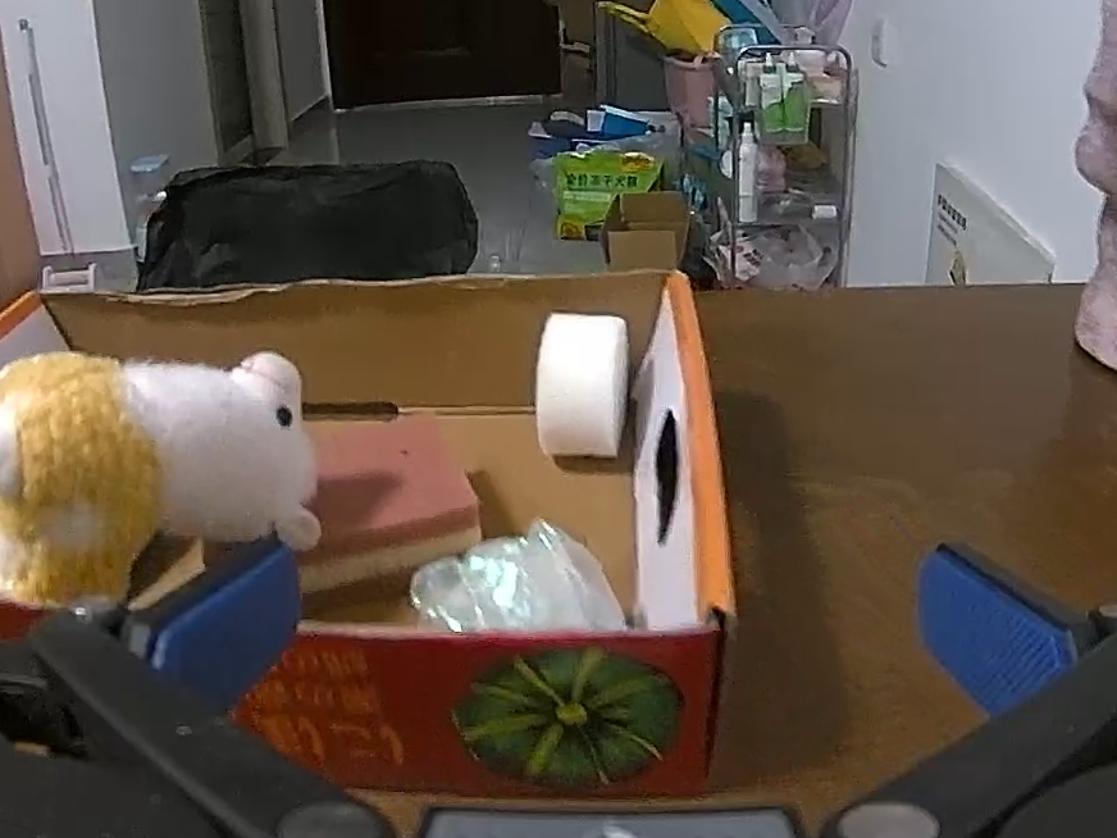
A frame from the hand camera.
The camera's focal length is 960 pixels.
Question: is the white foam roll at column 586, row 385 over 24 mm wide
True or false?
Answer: true

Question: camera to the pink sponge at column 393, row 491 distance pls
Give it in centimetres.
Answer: 33.6 cm, roughly.

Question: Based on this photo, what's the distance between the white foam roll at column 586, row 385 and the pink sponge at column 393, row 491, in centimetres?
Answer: Around 9.1 cm, point to point.

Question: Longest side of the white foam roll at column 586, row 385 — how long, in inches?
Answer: Somewhere around 2.3 in.

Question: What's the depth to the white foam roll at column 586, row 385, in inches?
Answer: Its depth is about 15.1 in.

